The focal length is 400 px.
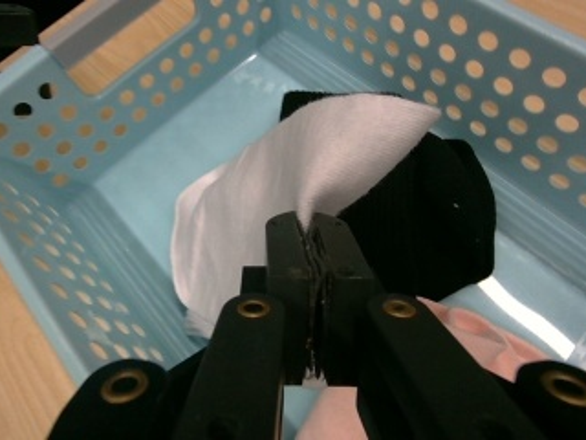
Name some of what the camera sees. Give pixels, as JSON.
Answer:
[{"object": "white sock", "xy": [284, 197]}]

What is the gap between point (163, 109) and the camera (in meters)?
0.245

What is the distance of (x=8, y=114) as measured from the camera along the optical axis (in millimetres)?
181

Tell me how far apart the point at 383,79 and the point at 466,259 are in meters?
0.113

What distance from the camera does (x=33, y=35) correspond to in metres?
0.253

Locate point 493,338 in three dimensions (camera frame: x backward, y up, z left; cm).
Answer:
(-17.4, -5.0, -8.5)

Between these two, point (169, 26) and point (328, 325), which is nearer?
point (328, 325)

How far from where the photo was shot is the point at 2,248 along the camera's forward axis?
0.460 ft

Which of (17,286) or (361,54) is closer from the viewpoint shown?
(17,286)

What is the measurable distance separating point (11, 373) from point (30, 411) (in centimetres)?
2.4

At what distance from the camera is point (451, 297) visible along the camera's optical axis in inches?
7.84

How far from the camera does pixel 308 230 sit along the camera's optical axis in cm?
10.8

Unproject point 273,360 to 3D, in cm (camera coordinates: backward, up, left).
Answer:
(-5.8, -2.0, 0.3)

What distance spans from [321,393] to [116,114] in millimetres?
185

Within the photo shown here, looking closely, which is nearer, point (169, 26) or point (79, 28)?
point (79, 28)

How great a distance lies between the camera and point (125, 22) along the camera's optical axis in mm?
195

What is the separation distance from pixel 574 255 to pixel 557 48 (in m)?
0.101

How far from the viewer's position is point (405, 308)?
0.236ft
